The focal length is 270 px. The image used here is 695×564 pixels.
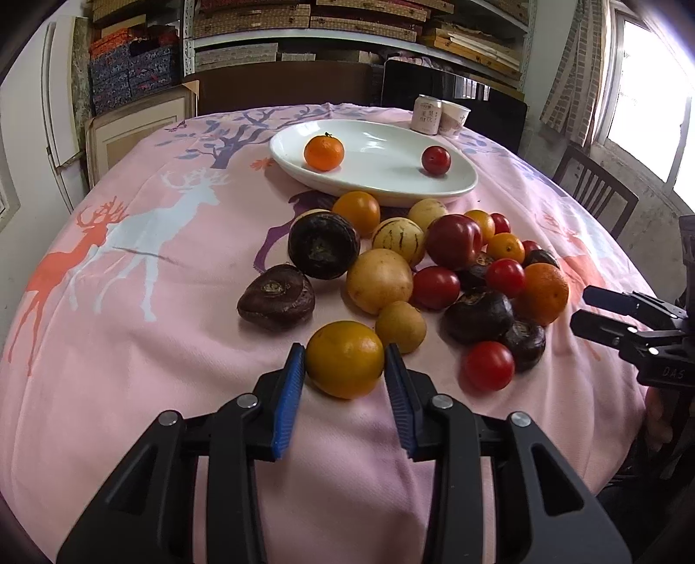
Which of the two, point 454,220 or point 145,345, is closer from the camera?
point 145,345

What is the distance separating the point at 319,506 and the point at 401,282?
12.6cm

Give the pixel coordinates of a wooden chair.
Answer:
(595, 195)

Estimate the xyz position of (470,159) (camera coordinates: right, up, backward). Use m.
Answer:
(0.239, 0.239, -0.425)

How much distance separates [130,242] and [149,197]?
0.082 metres

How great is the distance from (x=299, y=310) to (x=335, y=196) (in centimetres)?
15.5

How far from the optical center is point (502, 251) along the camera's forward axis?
7.45 inches

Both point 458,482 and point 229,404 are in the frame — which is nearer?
point 458,482

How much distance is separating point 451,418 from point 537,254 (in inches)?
7.49

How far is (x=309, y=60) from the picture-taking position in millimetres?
898

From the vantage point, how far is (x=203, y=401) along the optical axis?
0.111 m

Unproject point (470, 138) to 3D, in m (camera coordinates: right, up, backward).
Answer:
(0.316, 0.369, -0.540)

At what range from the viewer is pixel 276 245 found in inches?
7.99

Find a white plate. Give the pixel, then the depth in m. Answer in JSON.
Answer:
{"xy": [382, 177], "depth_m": 0.291}

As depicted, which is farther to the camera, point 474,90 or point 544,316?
point 474,90

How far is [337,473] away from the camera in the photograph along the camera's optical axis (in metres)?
0.095

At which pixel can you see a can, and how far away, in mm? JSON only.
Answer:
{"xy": [426, 114], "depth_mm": 480}

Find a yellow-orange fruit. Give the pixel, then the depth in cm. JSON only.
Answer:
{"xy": [345, 359], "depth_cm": 11.0}

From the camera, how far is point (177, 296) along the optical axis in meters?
0.154

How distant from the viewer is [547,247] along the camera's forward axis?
224 mm

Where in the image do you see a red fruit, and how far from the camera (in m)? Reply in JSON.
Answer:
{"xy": [435, 160], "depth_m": 0.296}

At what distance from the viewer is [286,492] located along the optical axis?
0.087 m

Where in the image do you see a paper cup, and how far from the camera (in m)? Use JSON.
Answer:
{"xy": [453, 119], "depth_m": 0.487}
